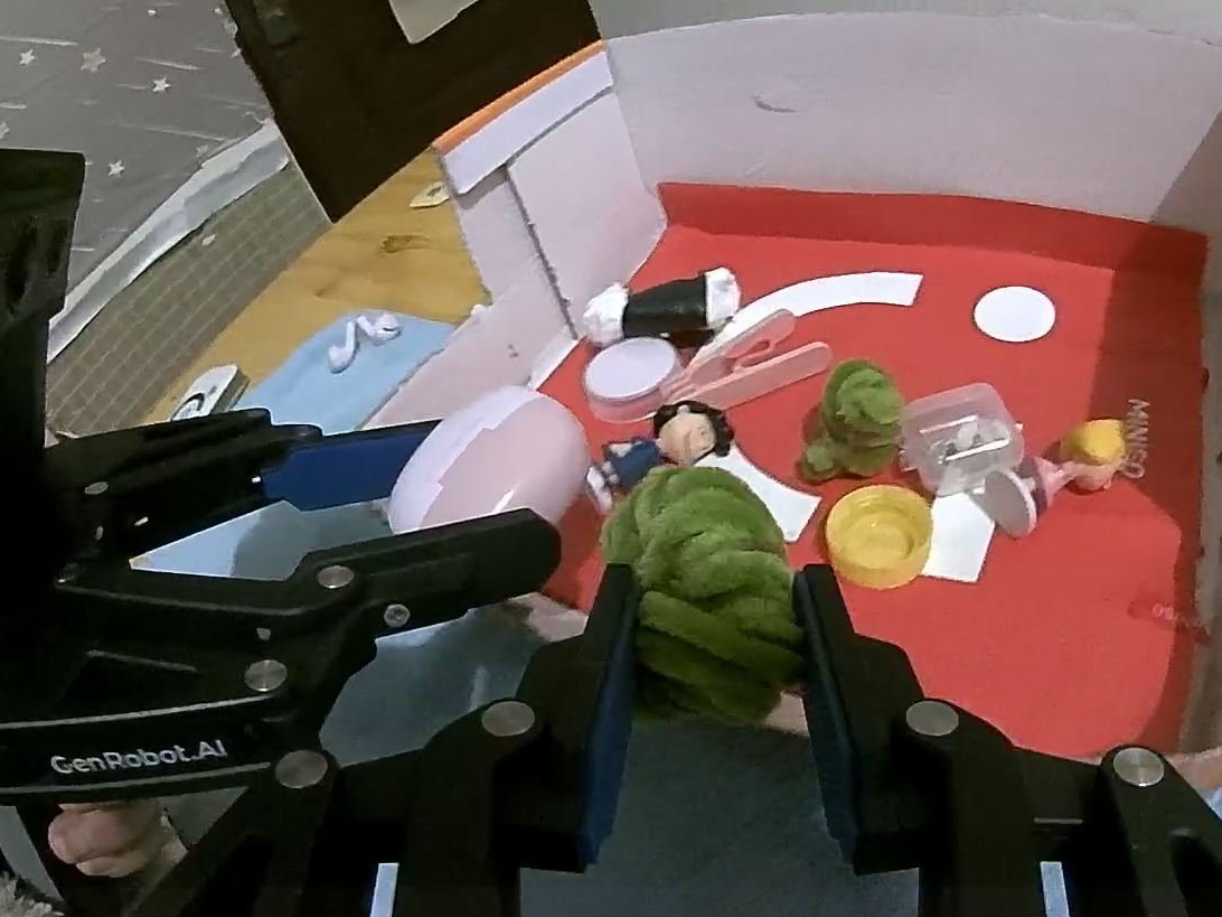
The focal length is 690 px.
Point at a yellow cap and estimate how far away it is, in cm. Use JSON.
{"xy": [876, 532], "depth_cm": 19.1}
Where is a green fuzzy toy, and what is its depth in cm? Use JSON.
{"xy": [703, 546], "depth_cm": 11.2}
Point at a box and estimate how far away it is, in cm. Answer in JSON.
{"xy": [1156, 172], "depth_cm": 21.0}
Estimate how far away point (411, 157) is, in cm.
119.7
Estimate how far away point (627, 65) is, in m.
0.292
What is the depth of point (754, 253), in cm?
32.1
